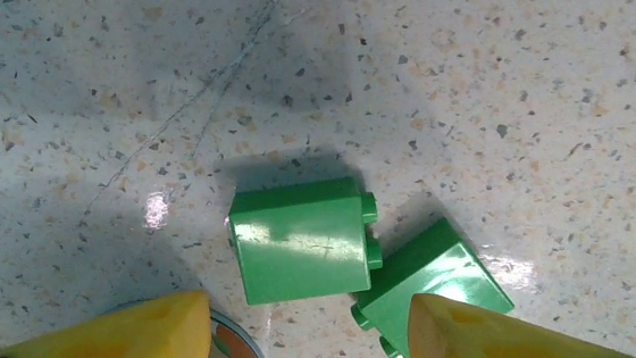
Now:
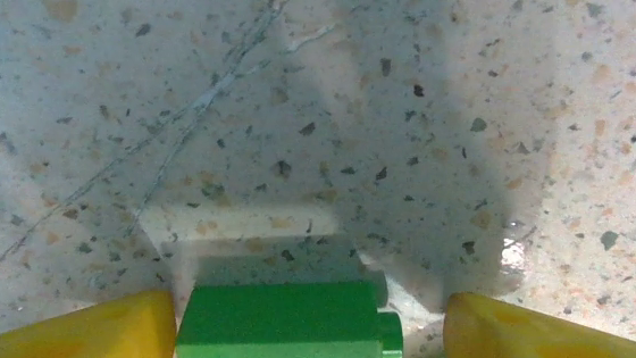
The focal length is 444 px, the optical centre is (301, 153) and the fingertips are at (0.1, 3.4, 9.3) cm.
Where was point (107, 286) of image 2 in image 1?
[177, 200]
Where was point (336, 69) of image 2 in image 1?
[313, 33]
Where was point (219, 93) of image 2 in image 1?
[245, 55]
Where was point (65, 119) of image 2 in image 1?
[153, 81]
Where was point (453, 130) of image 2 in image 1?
[388, 64]
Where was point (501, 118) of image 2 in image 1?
[415, 54]
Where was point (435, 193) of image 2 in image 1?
[384, 108]
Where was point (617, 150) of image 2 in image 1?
[490, 67]
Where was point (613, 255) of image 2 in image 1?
[508, 141]
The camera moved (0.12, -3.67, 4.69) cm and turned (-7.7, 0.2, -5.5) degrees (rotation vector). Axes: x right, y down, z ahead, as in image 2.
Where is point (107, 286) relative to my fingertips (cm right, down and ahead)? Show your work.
In image 1: (177, 200)
Lens distortion: small
Without the rotation = (177, 200) rotated by (7.7, -0.2, 5.5) degrees = (175, 128)
Disparity in y = 128 - 286 = -158 px
Pixels from centre = 128 - 153 = -25 px
Depth = (focal length * move down - pixels from centre * move ahead) / disparity = (444 * (-3.67) - (-25) * 4.69) / (-158) = (-1629.48 - (-117.25)) / (-158) = -1512.23 / (-158) = 9.6 cm
Right of the camera = (x - centre x) * depth / focal length = (107 - 301) * 9.6 / 444 = -4.2 cm
Down from the camera = (y - centre y) * depth / focal length = (286 - 153) * 9.6 / 444 = 2.9 cm
Offset = (right, down, depth) - fingertips = (-4.2, 2.9, 9.6) - (0.1, 3.4, 9.3) = (-4.3, -0.5, 0.3) cm
Is that point where the fingertips would close? maybe
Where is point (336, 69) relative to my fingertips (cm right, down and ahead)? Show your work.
In image 1: (313, 33)
Lens distortion: small
Without the rotation = (313, 33) rotated by (7.7, -0.2, 5.5) degrees = (327, -32)
Disparity in y = -32 - 69 = -101 px
Pixels from centre = -32 - 153 = -185 px
Depth = (focal length * move down - pixels from centre * move ahead) / disparity = (444 * (-3.67) - (-185) * 4.69) / (-101) = (-1629.48 - (-867.65)) / (-101) = -761.83 / (-101) = 7.5 cm
Right of the camera = (x - centre x) * depth / focal length = (336 - 301) * 7.5 / 444 = 0.6 cm
Down from the camera = (y - centre y) * depth / focal length = (69 - 153) * 7.5 / 444 = -1.4 cm
Offset = (right, down, depth) - fingertips = (0.6, -1.4, 7.5) - (0.1, 3.4, 9.3) = (0.5, -4.8, -1.8) cm
Is that point where the fingertips would close? no
